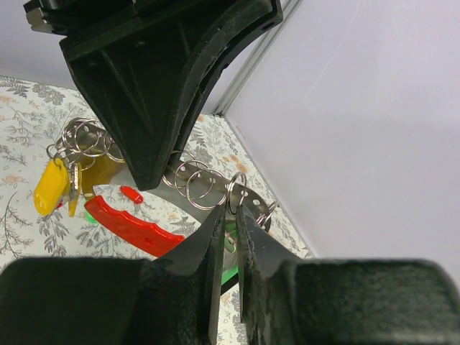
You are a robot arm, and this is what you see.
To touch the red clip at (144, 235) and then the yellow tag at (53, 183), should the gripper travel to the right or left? left
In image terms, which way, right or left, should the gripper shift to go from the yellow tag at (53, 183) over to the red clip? right
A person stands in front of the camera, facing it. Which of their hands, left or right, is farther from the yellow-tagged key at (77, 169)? left
